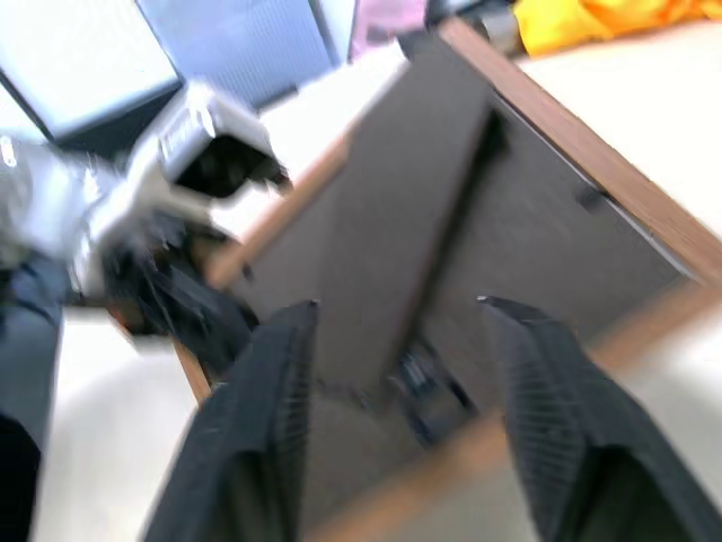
### Compute the depth of the spot at pixel (624, 392) in camera coordinates. Tell me briefly.
The spot at pixel (624, 392) is at a depth of 6.7 cm.

### Is the distance from the camera to the back panel at (452, 248) greater than the distance to the spot at pixel (175, 277)? Answer yes or no.
no

### How far does the spot at pixel (452, 253) lie from the point of view of this shot? Tell me briefly.
Measured from the camera, the spot at pixel (452, 253) is 15.1 cm away.

